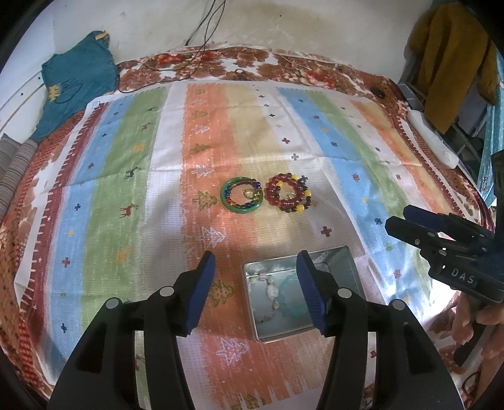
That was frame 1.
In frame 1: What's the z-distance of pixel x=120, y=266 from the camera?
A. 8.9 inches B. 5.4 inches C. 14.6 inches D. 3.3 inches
A
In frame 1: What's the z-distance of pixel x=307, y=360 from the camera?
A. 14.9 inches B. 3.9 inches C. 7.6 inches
C
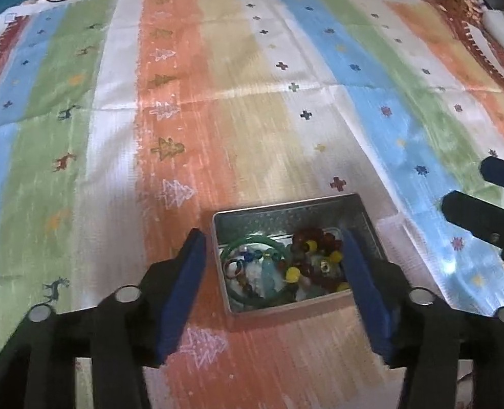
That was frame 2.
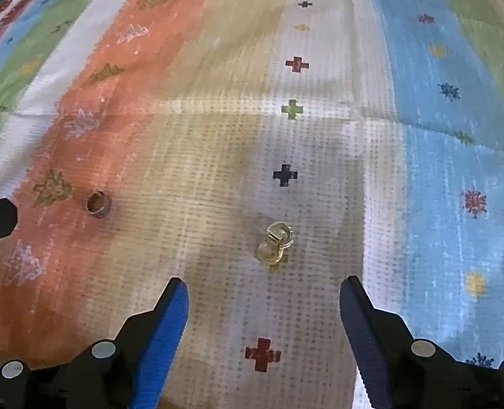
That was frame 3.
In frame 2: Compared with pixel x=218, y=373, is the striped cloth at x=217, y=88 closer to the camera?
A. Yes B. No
B
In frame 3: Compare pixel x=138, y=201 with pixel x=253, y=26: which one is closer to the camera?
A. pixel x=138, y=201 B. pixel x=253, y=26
A
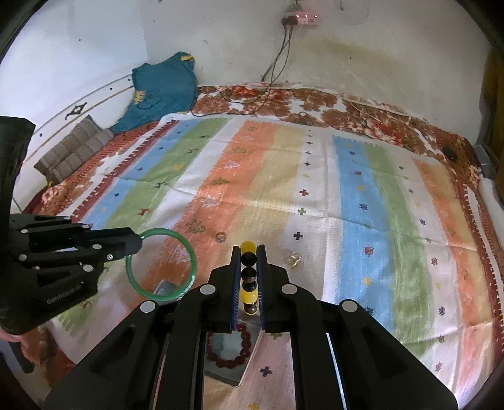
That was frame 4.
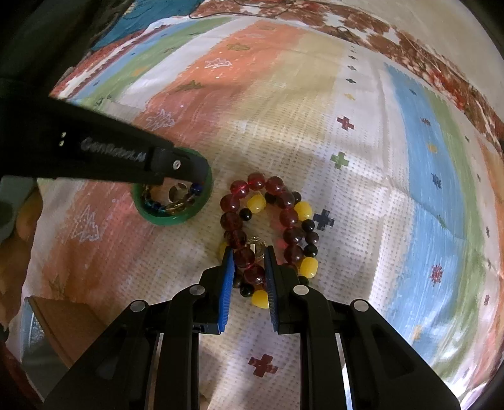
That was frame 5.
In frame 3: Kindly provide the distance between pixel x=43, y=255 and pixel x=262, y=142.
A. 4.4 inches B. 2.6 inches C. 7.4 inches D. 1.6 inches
C
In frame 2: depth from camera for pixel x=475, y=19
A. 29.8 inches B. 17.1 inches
A
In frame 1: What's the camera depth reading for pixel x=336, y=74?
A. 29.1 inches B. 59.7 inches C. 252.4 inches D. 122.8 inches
A
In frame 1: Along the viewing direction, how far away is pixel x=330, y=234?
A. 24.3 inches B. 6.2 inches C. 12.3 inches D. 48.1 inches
C
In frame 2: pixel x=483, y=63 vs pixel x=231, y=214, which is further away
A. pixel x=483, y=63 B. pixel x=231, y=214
A
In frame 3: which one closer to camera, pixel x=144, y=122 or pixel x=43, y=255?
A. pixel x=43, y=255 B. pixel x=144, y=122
A
